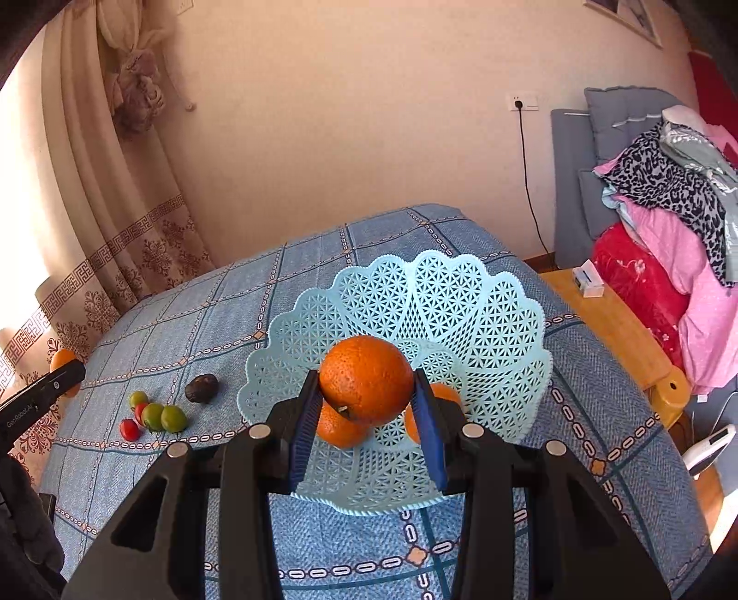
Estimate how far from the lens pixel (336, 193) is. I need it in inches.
Around 43.2 in.
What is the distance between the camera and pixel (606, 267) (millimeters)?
Around 898 mm.
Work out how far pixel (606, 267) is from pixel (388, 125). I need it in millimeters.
Around 1101 mm.
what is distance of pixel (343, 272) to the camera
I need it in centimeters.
Around 27.0 cm.
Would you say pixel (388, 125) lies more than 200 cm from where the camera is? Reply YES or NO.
NO.
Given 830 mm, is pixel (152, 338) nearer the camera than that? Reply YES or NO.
YES.
